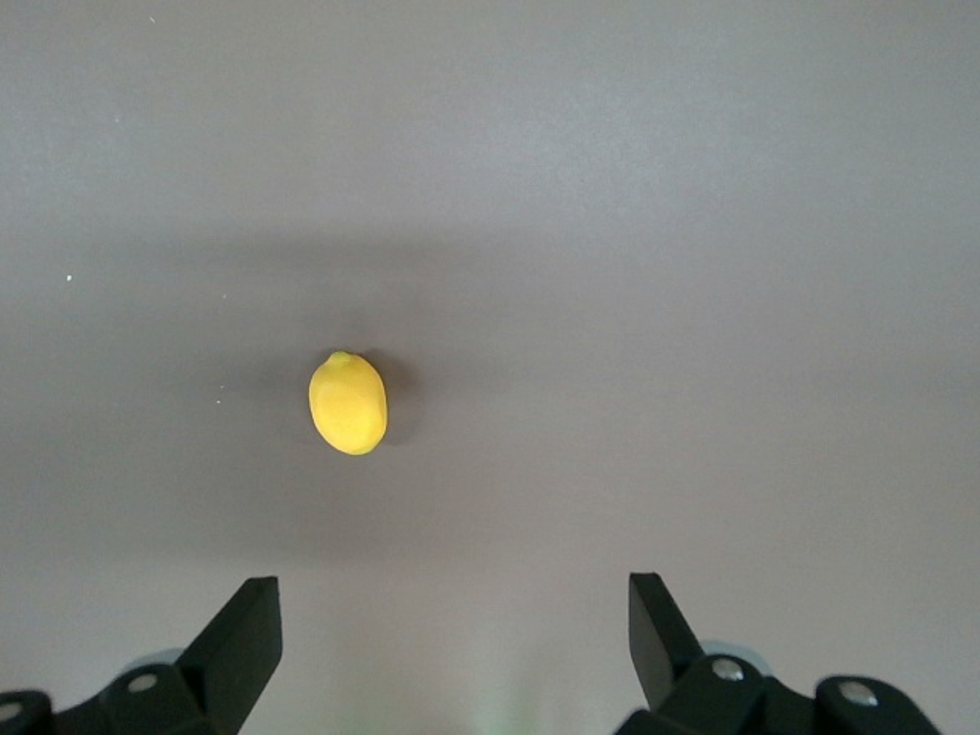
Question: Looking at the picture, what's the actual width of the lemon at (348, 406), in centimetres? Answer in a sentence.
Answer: The estimated width of the lemon at (348, 406) is 6.1cm.

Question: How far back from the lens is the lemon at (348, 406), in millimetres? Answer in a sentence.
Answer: In camera coordinates, the lemon at (348, 406) has a depth of 482mm.

